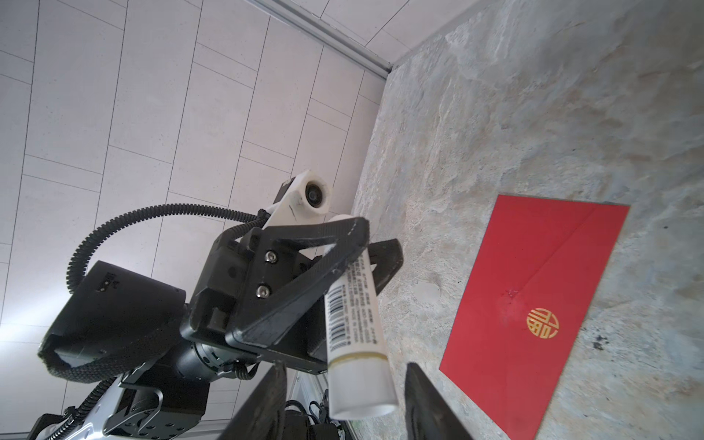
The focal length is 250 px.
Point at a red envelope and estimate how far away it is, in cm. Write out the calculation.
Position in the image: (548, 242)
Endpoints: (479, 406), (564, 201)
Size in pixels = √((564 − 479)² + (406 − 201)²) = 222 px
True size ≈ 21.8 cm
Distance = focal length × true size ÷ size in pixels = 250 × 21.8 ÷ 222 = 24.5 cm
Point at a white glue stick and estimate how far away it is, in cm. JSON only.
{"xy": [367, 404], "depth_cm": 8.6}
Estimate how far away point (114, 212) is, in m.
0.549
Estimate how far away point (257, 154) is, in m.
0.624
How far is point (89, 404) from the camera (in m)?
0.229
